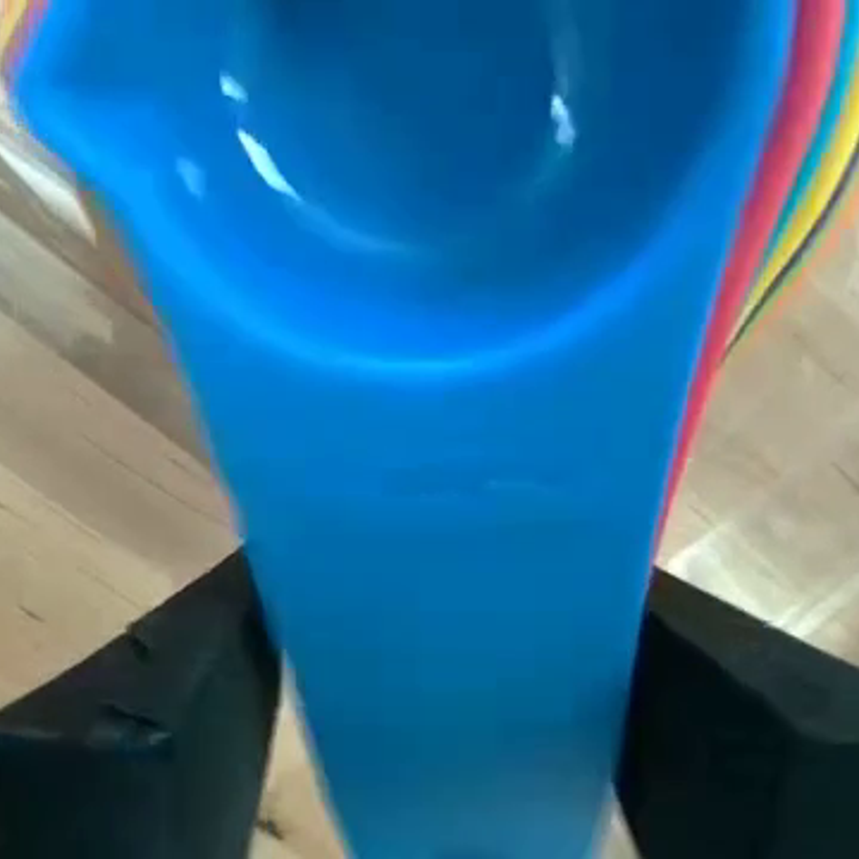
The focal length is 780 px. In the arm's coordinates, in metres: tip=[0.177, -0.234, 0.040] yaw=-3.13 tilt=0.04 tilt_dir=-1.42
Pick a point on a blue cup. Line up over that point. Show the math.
Blue cup: at (392, 263)
Spot straight below the gripper: (432, 561)
Gap right in the picture ≈ -0.007 m
Gap up in the picture ≈ 0.044 m
Picture right, in the arm's axes = (cos(yaw), sin(yaw)) = (cos(-3.13), sin(-3.13)) = (-1.000, -0.012)
Picture up, in the arm's axes = (-sin(yaw), cos(yaw)) = (0.012, -1.000)
Move = gap right * picture right + gap up * picture up = -0.007 * (-1.000, -0.012) + 0.044 * (0.012, -1.000) = (0.008, -0.044) m
New position = tip + move = (0.177, -0.234) + (0.008, -0.044) = (0.185, -0.278) m
Length of the move = sqrt(0.008^2 + (-0.044)^2) = 0.045 m
Lined up already (within 0.02 m)? 0.045 >= 0.02, so no
